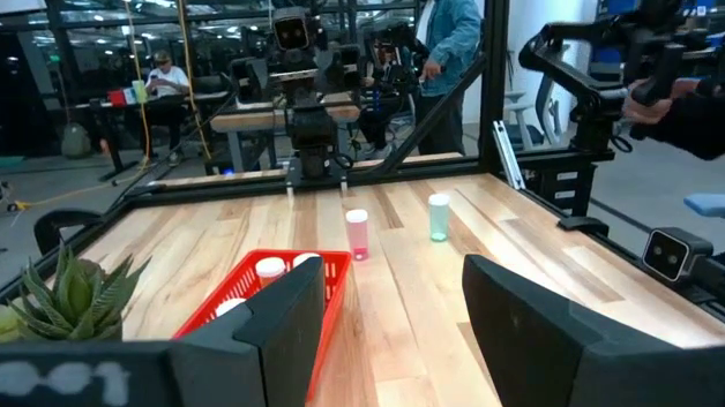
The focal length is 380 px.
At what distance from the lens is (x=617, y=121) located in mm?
798

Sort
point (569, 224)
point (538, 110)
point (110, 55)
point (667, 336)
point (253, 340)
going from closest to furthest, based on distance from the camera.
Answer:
point (253, 340) < point (667, 336) < point (569, 224) < point (538, 110) < point (110, 55)

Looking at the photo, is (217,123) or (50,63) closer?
(217,123)

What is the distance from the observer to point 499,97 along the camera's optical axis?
2.512ft

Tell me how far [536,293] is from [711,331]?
0.392 metres

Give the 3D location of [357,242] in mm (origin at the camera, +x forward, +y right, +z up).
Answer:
(480, -7, -51)

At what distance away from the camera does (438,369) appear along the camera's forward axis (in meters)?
0.312

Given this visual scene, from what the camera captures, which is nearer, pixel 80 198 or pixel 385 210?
pixel 385 210

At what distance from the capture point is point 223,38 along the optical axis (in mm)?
3870

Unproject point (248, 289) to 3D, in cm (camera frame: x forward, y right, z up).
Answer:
(38.2, -11.7, -8.9)

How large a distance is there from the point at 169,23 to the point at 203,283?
4302 millimetres

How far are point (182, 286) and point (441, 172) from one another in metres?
0.549

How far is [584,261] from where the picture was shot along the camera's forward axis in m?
0.450

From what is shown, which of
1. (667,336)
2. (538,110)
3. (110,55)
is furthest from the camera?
(110,55)

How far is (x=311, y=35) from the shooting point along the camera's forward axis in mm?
525

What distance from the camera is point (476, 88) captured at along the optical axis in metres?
0.767

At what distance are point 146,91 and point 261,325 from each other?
4.502 metres

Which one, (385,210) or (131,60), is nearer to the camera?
(385,210)

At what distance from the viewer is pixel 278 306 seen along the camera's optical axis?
0.243 feet

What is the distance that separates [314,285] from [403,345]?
10.90 inches

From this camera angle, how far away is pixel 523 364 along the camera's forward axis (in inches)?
2.84

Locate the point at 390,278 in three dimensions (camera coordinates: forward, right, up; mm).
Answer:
(444, 34, -89)

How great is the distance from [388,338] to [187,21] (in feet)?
14.271
